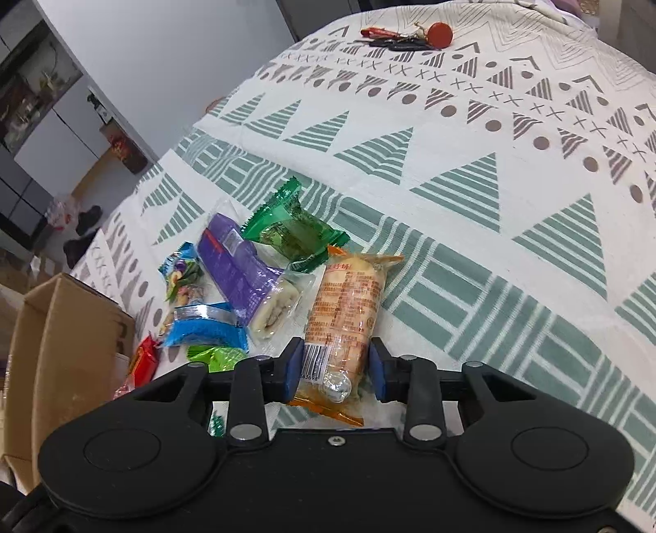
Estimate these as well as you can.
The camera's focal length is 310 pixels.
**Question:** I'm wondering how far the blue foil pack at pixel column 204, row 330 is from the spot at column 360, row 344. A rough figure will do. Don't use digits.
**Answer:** One hundred eighteen millimetres

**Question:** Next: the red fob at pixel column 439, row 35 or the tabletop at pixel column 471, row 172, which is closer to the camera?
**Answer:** The tabletop

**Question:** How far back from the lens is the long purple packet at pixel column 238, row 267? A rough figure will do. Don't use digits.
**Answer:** Two hundred two millimetres

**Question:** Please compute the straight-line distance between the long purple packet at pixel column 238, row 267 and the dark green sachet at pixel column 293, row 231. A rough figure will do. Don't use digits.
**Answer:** Forty-six millimetres

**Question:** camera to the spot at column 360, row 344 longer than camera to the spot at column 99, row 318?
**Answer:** No

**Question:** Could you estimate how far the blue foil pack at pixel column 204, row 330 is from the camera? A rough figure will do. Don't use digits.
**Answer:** One hundred ninety-two millimetres

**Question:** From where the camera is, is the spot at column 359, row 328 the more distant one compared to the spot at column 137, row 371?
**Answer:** No

